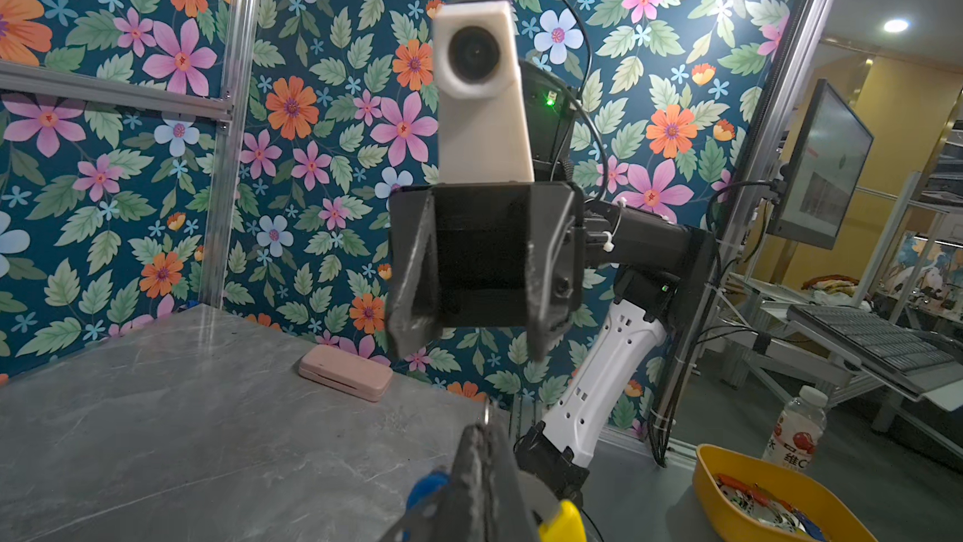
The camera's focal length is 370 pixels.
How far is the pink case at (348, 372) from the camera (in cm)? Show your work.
Physical span: about 16.4 cm
Opposite edges: (304, 357), (387, 386)
Span in pixels = sqrt((387 - 304)^2 + (386 - 357)^2) = 88 px
Distance from the camera = focal length * physical span / span in pixels = 370 * 16.4 / 88 = 69.0 cm
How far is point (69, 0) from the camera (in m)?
0.51
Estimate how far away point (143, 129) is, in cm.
64.6
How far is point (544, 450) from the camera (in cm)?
46.7
